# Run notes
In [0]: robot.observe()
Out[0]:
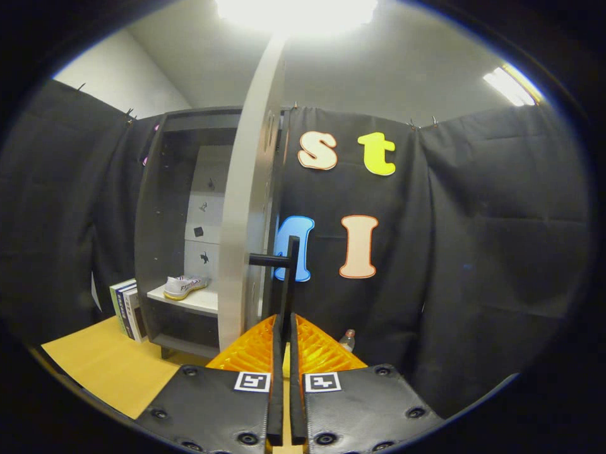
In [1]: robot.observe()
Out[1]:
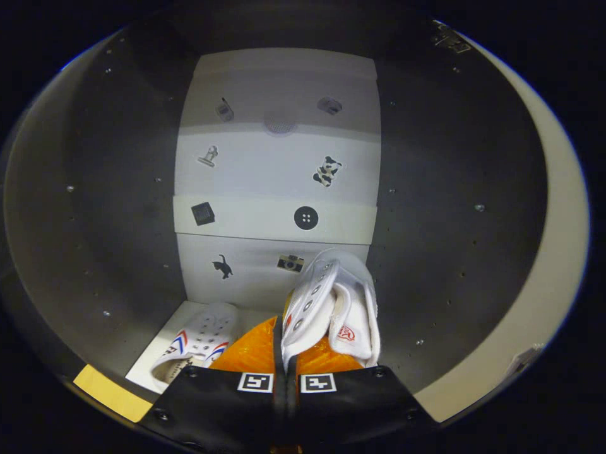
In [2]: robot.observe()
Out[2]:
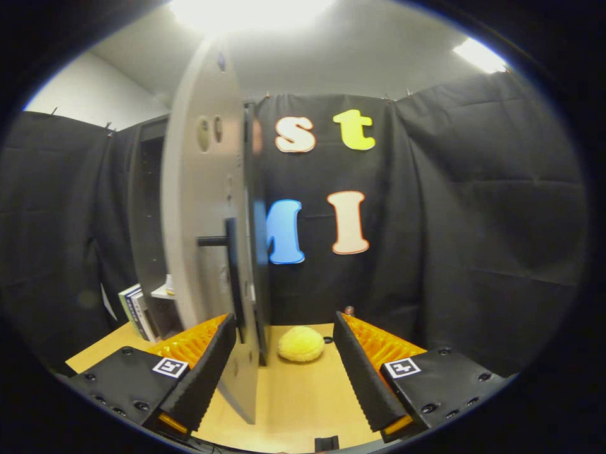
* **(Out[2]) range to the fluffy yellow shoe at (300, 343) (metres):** 0.61
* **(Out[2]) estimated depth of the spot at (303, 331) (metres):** 0.67
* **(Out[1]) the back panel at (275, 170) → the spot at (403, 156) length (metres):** 0.18
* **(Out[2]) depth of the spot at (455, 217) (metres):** 0.70
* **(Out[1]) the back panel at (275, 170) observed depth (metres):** 0.30
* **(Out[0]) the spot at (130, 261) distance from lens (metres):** 0.69
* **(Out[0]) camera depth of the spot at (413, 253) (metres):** 0.83
